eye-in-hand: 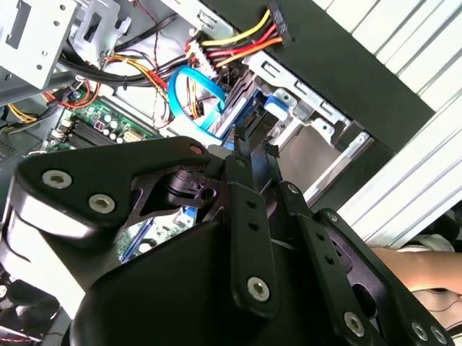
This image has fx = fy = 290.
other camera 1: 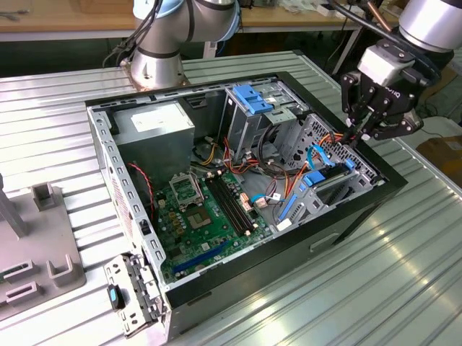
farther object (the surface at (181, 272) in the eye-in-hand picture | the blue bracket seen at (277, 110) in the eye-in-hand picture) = blue bracket seen at (277, 110) in the eye-in-hand picture
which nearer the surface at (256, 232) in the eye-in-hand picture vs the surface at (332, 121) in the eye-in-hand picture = surface at (256, 232) in the eye-in-hand picture
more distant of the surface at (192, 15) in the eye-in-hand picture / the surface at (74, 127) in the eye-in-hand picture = surface at (74, 127) in the eye-in-hand picture
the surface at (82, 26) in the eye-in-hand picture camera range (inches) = 10
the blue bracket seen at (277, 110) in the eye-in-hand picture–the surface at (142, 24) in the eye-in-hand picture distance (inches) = 9
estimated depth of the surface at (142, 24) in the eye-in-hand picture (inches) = 12
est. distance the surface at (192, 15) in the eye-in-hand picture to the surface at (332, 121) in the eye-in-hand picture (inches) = 4
